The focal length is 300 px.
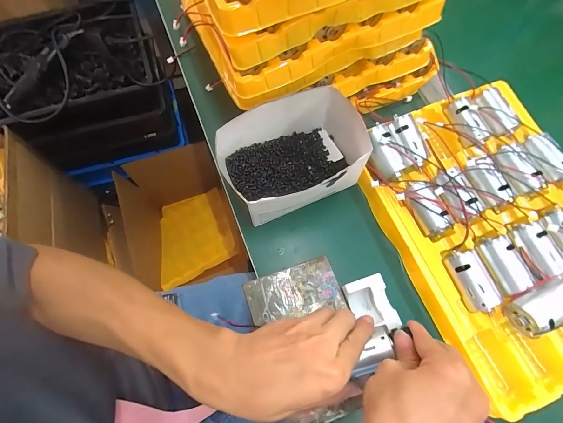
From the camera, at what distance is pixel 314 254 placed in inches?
13.95

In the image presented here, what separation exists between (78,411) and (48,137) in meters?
0.677

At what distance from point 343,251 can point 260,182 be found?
126 millimetres

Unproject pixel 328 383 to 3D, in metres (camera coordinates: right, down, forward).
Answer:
(0.034, 0.124, 0.220)

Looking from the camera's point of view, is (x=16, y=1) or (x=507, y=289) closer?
(x=507, y=289)

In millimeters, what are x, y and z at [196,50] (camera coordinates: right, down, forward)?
(-123, -233, 440)

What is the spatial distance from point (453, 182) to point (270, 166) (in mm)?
209

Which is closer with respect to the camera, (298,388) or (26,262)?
(298,388)

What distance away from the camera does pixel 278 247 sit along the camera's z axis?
0.357 meters

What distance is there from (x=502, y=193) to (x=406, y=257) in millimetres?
126

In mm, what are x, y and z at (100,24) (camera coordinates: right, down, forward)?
(-414, -428, 697)

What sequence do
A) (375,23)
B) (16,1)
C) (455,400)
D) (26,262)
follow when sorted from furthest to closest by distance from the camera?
(16,1) → (375,23) → (26,262) → (455,400)

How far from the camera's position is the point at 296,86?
0.341 m

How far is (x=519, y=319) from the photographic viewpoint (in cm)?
29.0

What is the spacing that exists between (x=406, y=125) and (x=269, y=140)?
6.46 inches

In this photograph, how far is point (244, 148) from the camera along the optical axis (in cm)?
37.1

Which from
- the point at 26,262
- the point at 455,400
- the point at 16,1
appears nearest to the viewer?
the point at 455,400

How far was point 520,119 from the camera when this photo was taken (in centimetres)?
37.9

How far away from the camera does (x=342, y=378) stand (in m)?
0.223

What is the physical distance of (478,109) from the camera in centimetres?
36.2

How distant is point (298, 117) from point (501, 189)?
241 mm

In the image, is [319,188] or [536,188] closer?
[319,188]

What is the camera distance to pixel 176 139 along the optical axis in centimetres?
88.8
